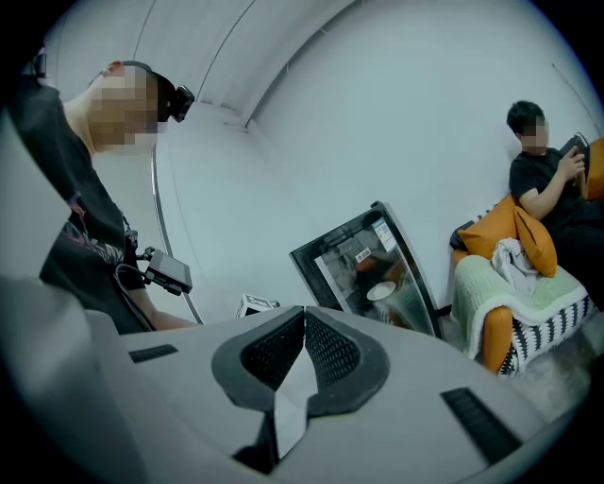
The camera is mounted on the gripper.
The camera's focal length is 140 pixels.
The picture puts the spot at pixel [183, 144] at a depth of 84.3 centimetres.
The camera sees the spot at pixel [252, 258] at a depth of 82.9 centimetres.
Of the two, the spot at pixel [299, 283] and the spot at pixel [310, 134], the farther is the spot at pixel [310, 134].
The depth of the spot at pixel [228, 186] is 96.6 centimetres.
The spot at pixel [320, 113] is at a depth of 100.3 centimetres.
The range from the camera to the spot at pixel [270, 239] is 98.5 centimetres.
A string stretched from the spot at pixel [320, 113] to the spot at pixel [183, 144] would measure 119.0 centimetres.
